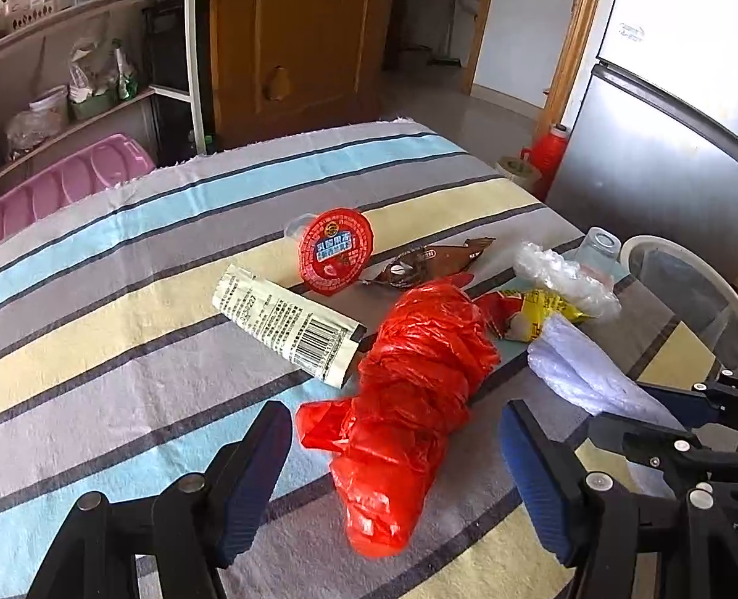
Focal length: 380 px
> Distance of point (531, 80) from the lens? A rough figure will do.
Point (531, 80) appears at a camera distance of 1.92 m.
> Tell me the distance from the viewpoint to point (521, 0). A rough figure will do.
The range from the camera to point (521, 0) is 1.61 m.
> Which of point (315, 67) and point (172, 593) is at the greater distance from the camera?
Of the two, point (315, 67) and point (172, 593), the farther is point (315, 67).
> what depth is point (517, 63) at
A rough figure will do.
The image puts point (517, 63) at a depth of 1.90 m.
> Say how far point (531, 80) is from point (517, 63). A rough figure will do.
Between point (531, 80) and point (517, 63), the distance is 0.14 m.
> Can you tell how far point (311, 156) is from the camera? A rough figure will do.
The scene depth at point (311, 156) is 0.32 m.
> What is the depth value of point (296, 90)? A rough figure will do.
The camera is separated from point (296, 90) by 1.14 m.
